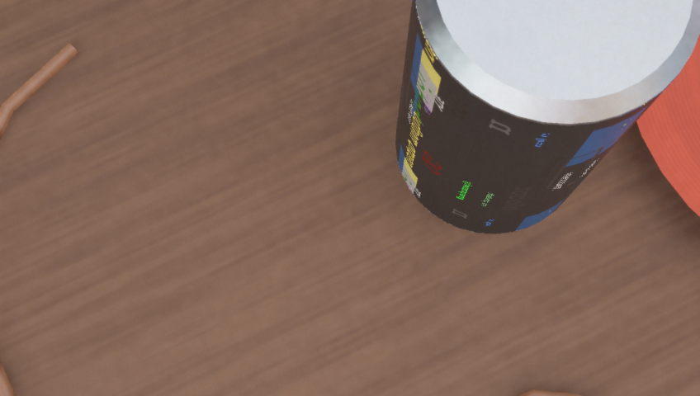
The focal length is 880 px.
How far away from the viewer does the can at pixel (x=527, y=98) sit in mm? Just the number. 192
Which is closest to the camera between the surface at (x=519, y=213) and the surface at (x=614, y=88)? surface at (x=614, y=88)
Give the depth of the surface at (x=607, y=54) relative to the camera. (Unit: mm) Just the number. 194
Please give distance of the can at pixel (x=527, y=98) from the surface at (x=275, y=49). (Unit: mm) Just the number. 154
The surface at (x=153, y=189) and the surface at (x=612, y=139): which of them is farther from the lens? surface at (x=153, y=189)
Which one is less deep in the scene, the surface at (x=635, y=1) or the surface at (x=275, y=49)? surface at (x=635, y=1)
